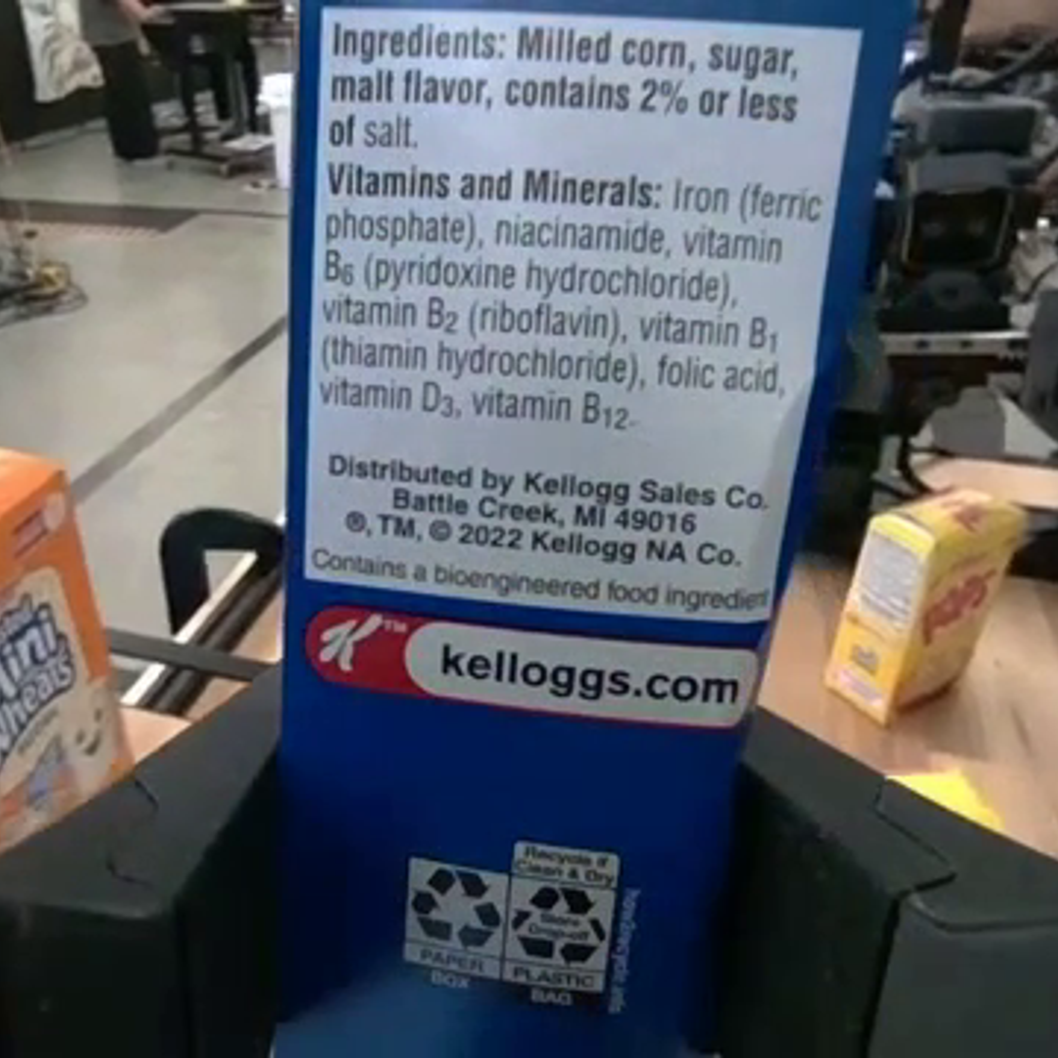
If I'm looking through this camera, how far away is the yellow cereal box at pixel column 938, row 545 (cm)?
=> 48.0
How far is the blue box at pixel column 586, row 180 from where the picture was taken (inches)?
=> 2.6
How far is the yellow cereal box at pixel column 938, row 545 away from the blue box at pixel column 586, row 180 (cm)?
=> 49.0
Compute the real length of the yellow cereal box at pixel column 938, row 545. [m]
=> 0.134
